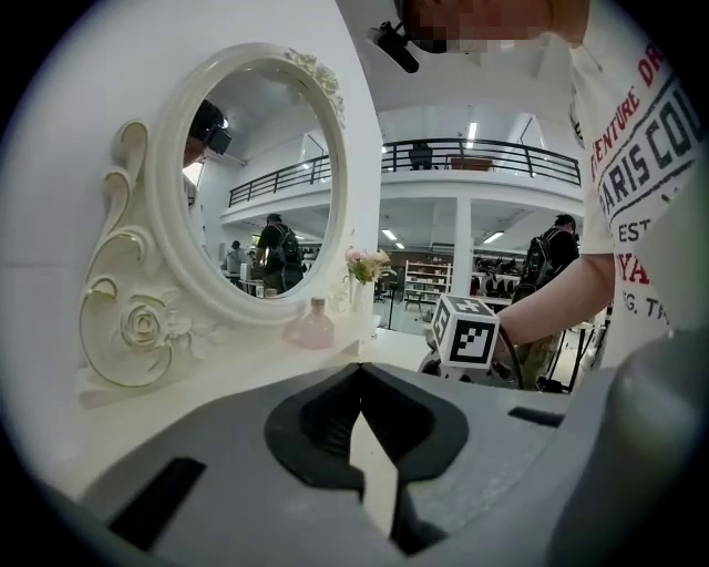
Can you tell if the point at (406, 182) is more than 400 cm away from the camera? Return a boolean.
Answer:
false
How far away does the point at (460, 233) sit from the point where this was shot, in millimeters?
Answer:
2379 mm
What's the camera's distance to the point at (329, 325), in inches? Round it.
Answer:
15 in
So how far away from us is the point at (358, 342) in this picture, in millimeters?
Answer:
489 mm
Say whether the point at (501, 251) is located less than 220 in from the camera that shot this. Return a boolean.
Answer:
true
